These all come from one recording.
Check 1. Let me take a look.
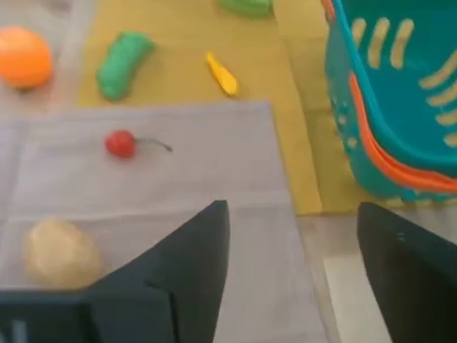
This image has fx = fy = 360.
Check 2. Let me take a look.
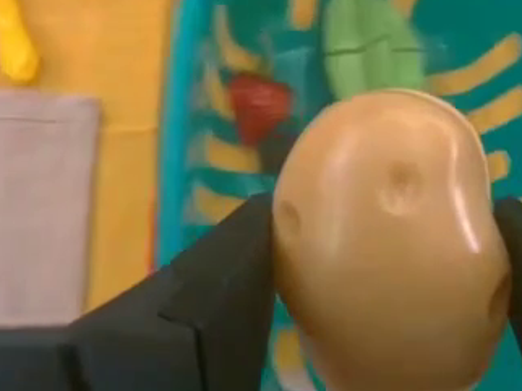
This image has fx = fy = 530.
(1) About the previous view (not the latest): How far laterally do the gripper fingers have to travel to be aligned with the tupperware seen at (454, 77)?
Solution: right by 7.9 inches
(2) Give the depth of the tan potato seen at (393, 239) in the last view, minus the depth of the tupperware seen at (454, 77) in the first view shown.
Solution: -11.5 inches
